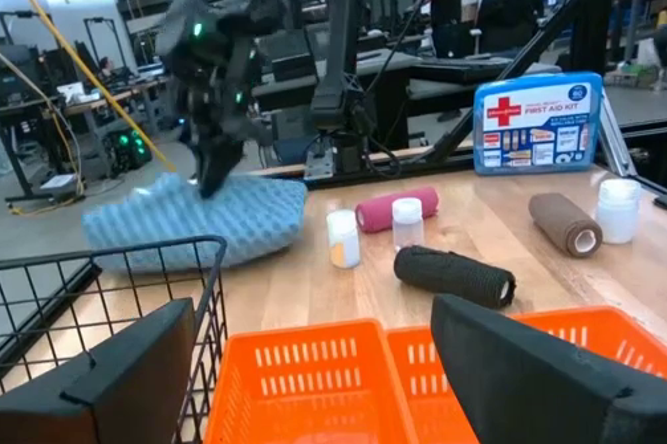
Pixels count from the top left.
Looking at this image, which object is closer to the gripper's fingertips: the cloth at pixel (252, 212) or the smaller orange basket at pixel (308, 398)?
smaller orange basket
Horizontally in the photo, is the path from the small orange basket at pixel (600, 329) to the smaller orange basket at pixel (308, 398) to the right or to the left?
left
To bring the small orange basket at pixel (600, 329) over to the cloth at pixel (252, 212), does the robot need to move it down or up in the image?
up
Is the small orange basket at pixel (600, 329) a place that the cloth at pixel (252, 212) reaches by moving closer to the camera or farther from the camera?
closer
